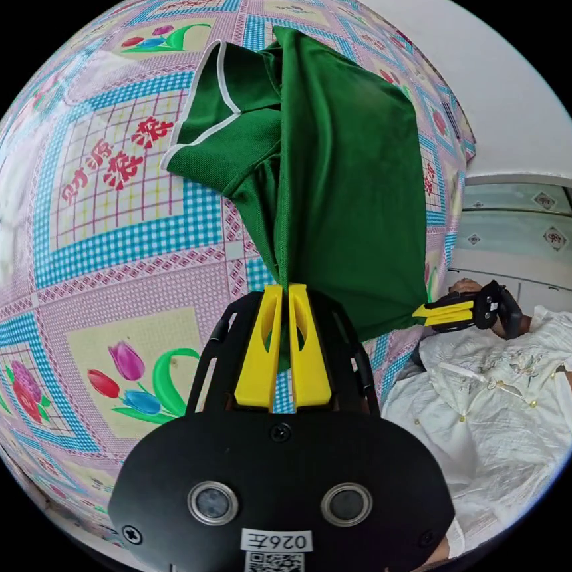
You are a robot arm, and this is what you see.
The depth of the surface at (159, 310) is twenty-one centimetres.
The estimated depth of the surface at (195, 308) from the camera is twenty-three centimetres.
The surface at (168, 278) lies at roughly twenty-one centimetres from the camera.
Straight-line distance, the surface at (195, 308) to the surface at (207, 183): sixteen centimetres.
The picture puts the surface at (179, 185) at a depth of twenty centimetres.
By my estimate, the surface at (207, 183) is twenty centimetres from the camera.
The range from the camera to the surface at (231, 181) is twenty-one centimetres.
